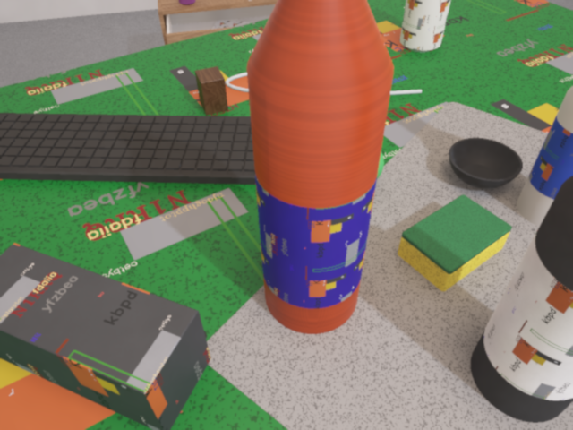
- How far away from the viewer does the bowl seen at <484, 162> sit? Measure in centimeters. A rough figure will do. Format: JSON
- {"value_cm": 57}
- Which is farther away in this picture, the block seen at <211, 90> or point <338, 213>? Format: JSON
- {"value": "block seen at <211, 90>"}
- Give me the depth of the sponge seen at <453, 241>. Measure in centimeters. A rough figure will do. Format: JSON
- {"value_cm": 44}
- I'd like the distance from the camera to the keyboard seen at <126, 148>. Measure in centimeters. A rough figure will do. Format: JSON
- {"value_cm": 59}
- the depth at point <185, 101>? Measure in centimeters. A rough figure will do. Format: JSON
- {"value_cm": 69}
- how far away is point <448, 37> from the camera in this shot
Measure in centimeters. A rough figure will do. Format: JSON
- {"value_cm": 84}
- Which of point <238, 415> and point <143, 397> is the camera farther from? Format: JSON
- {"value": "point <238, 415>"}
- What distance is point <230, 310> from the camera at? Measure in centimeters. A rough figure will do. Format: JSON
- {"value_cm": 43}
